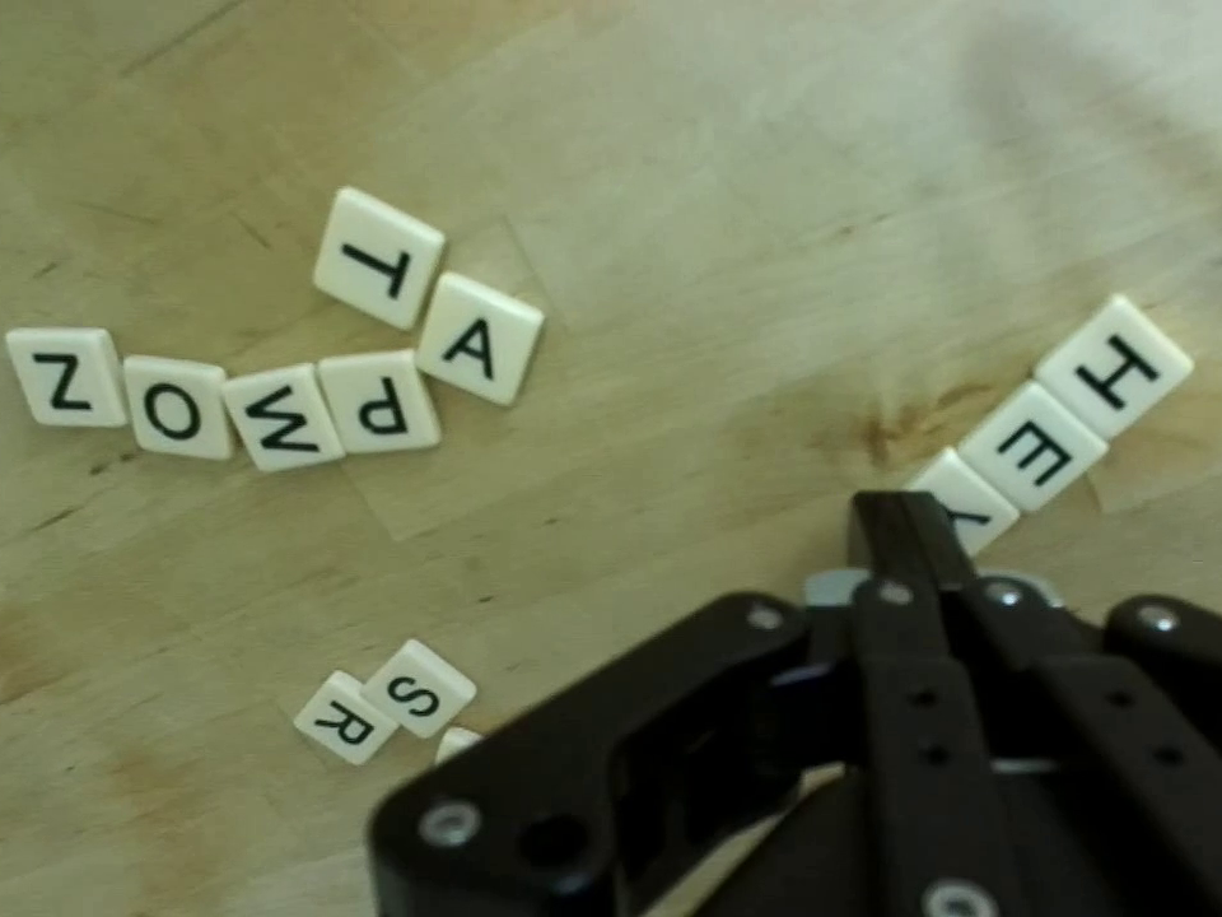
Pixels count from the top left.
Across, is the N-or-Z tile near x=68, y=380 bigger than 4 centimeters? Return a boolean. false
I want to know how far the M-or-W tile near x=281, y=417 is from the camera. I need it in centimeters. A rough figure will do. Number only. 17
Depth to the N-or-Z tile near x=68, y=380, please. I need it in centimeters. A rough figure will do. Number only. 18
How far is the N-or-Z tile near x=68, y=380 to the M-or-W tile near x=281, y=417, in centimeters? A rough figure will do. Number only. 4
